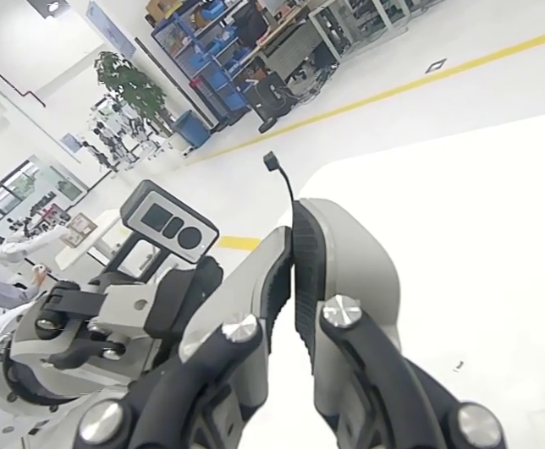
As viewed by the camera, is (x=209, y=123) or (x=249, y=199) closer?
(x=249, y=199)

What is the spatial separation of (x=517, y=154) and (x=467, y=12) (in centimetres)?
320.3

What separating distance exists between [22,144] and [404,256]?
7.269m

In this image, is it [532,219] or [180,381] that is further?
[532,219]

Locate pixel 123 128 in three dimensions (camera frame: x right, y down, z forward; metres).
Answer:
(-2.238, -1.462, 5.818)

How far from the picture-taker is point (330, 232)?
11.0cm

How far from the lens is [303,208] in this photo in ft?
0.402

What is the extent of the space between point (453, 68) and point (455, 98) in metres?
0.425

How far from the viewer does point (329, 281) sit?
102 mm

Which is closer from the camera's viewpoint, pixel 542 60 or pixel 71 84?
pixel 542 60

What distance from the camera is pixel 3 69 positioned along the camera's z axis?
19.818ft

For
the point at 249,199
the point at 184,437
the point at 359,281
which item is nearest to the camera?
the point at 184,437

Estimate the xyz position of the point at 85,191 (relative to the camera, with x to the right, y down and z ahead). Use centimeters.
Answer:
(-302.2, -53.8, 629.2)

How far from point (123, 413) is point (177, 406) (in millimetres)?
10

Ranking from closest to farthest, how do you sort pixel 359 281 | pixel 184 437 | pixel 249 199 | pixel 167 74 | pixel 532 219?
pixel 184 437 < pixel 359 281 < pixel 532 219 < pixel 249 199 < pixel 167 74

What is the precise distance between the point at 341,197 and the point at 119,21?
4.273 meters

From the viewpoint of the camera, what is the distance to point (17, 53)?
19.895 feet

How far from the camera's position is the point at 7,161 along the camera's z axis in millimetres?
6206

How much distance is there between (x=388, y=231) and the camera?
53.8cm

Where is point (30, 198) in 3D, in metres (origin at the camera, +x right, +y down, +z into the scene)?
(-3.738, -0.409, 6.061)

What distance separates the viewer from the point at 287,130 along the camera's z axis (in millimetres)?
3814

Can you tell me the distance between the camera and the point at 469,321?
35.9cm
